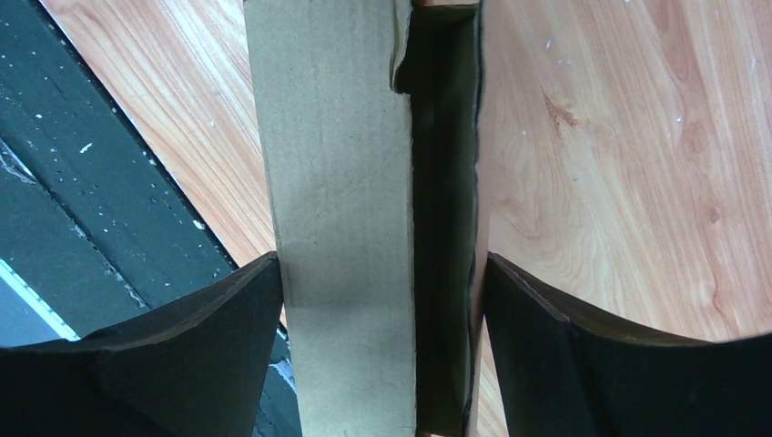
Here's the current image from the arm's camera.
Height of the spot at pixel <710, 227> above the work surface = 0.000 m
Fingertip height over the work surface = 0.077 m
